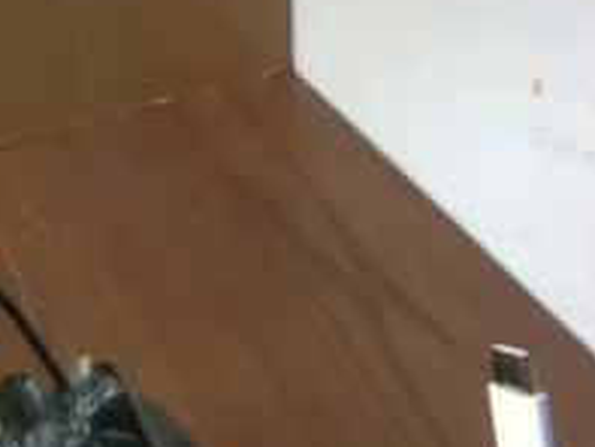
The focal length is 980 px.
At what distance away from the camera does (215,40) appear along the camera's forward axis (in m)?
1.004

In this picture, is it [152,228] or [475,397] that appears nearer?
[475,397]

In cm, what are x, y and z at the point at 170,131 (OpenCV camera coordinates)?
(-12.5, -9.0, 97.3)

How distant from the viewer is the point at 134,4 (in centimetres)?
93.5

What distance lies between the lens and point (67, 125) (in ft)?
3.218

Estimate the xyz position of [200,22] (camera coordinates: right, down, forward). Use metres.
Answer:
(-0.096, -0.201, 0.983)

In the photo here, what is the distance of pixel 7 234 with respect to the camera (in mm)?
852

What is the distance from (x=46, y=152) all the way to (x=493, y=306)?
1.414ft

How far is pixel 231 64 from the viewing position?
103.0 cm

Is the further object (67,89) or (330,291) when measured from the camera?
(67,89)

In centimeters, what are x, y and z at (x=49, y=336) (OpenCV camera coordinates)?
(-19.1, 9.0, 75.8)

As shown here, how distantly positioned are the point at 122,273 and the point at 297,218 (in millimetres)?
158

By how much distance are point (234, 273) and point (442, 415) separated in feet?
0.642

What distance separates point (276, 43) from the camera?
3.411ft

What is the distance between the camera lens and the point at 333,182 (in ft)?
2.984

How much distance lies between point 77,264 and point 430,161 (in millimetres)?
308

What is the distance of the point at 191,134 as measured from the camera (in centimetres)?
97.2

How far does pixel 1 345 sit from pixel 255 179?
285 millimetres

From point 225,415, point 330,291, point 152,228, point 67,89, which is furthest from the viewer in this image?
point 67,89

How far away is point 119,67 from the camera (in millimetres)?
971

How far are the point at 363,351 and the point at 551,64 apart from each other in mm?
236

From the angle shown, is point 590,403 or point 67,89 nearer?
point 590,403

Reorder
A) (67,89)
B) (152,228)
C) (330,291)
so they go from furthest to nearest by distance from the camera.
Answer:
(67,89), (152,228), (330,291)
